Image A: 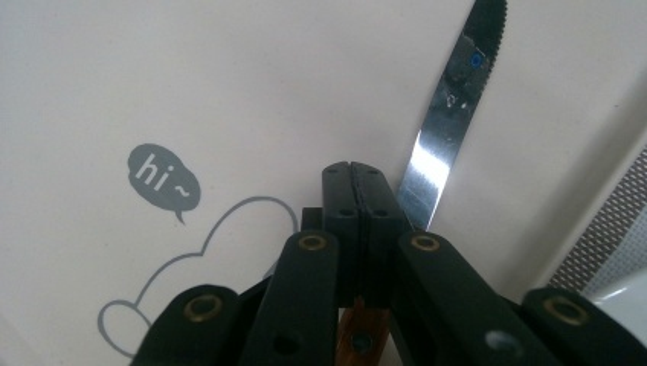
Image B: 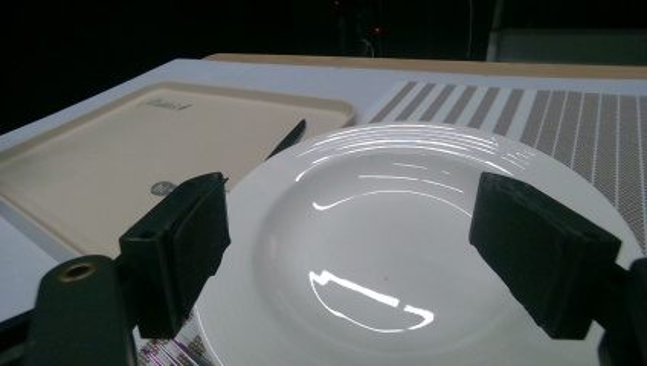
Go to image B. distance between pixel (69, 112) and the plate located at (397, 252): 22.9 inches
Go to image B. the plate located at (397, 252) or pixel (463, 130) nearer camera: The plate located at (397, 252)
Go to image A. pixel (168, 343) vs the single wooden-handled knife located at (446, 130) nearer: Pixel (168, 343)
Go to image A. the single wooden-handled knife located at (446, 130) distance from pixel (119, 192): 4.6 inches
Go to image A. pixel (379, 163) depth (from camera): 4.5 inches
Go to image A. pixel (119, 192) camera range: 4.6 inches
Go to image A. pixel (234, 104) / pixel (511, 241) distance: 4.2 inches
